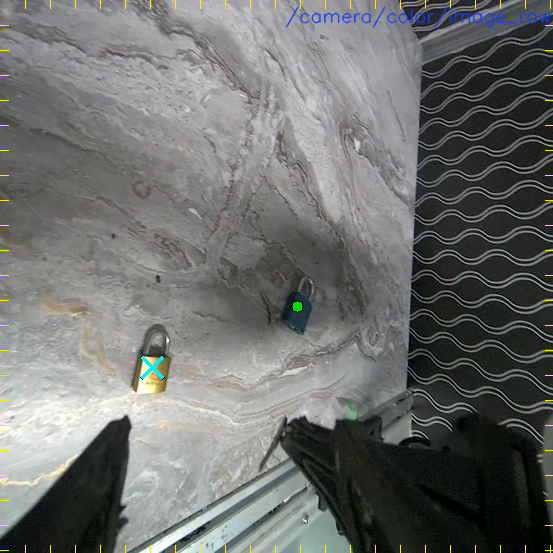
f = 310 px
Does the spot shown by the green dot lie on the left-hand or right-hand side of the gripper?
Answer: Right, no doubt.
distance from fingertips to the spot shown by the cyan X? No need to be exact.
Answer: About 14 cm straight-line.
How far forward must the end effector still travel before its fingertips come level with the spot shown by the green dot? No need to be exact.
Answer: About 23 cm along the axis.
